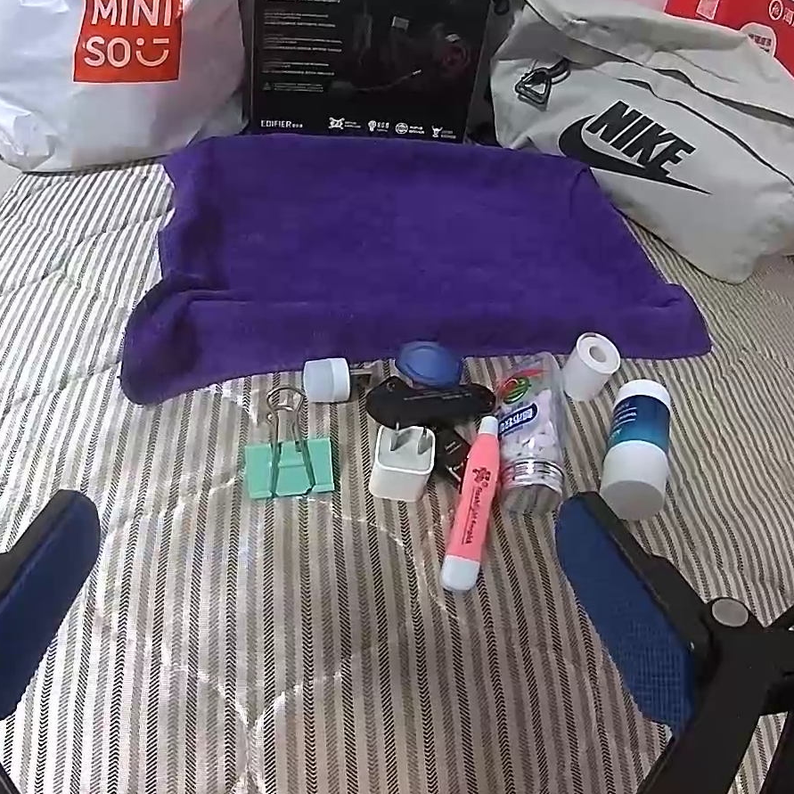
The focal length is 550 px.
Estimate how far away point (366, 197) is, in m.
0.43
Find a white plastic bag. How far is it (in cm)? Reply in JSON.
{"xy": [117, 60], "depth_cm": 36.4}
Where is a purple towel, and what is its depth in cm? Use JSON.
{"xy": [300, 249], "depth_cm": 37.6}
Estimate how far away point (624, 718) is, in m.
0.17
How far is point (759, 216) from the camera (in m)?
0.34
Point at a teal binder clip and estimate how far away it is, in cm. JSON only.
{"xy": [295, 466], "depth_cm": 25.3}
